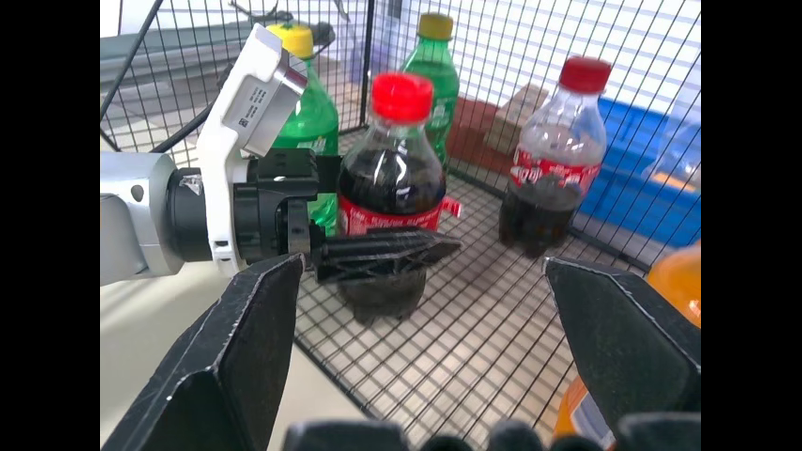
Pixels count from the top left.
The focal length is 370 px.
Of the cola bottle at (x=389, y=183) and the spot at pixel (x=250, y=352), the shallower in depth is the spot at pixel (x=250, y=352).
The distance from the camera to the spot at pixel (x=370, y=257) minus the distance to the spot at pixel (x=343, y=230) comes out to -3.2 centimetres.
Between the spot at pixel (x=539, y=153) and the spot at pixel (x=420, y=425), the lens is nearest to the spot at pixel (x=420, y=425).
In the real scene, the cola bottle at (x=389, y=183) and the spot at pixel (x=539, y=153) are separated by 13.7 centimetres, point to point.
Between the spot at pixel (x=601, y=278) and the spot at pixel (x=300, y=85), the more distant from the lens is the spot at pixel (x=300, y=85).
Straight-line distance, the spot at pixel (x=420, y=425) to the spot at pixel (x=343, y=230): 11.7 centimetres.
